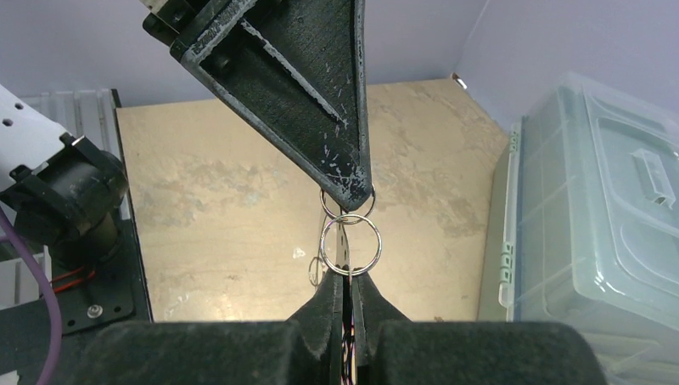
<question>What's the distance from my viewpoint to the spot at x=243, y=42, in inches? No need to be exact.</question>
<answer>5 in.</answer>
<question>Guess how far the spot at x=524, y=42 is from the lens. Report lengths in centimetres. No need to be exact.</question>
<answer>74 cm.</answer>
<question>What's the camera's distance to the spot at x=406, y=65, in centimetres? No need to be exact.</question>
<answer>85 cm.</answer>
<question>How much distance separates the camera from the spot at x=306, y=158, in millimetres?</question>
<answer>143 mm.</answer>
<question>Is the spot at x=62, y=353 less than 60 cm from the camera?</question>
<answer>Yes.</answer>
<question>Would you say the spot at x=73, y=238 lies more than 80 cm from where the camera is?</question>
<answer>No.</answer>
